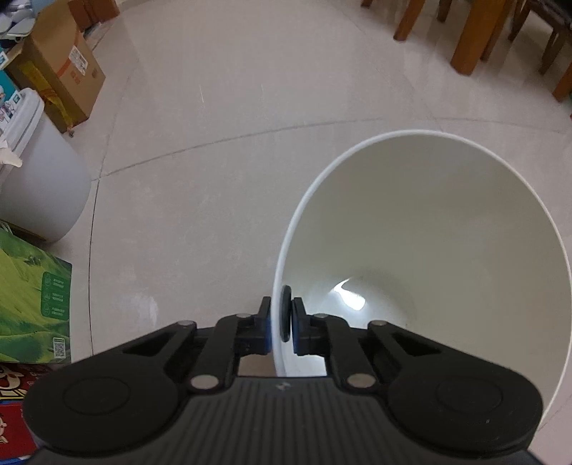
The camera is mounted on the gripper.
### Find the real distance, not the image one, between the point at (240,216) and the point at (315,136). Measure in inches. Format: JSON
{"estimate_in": 8.4}

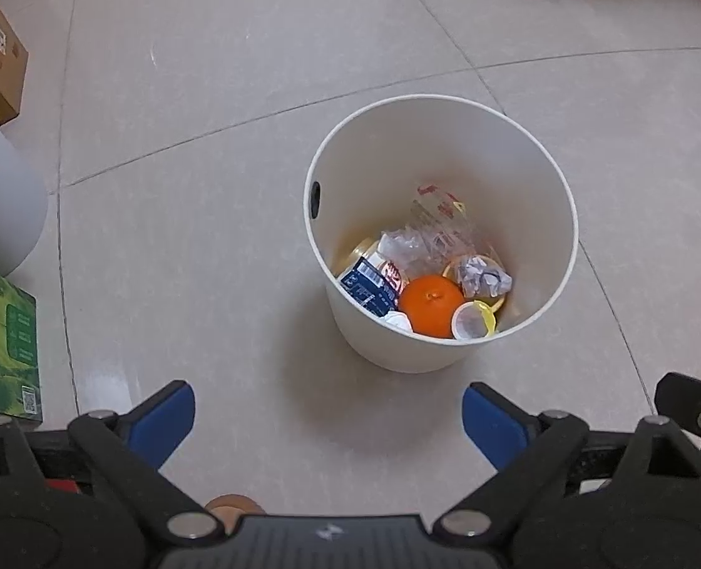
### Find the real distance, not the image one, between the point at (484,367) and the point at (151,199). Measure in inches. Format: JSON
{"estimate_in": 21.9}

